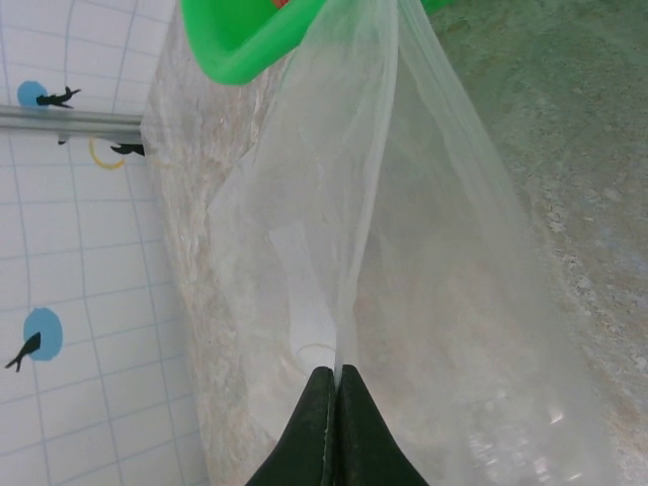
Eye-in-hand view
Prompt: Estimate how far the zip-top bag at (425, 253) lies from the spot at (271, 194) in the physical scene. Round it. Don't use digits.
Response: eighteen centimetres

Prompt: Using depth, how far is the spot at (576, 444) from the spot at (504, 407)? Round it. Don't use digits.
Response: three centimetres

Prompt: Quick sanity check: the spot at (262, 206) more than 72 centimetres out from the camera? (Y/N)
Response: N

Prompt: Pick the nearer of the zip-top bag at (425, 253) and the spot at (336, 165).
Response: the zip-top bag at (425, 253)

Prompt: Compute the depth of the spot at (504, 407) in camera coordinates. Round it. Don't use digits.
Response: twenty centimetres

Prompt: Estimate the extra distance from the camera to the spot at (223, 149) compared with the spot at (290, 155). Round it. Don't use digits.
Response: eleven centimetres

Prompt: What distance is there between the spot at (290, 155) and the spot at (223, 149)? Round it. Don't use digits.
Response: fifteen centimetres

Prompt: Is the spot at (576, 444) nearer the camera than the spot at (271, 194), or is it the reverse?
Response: the spot at (576, 444)

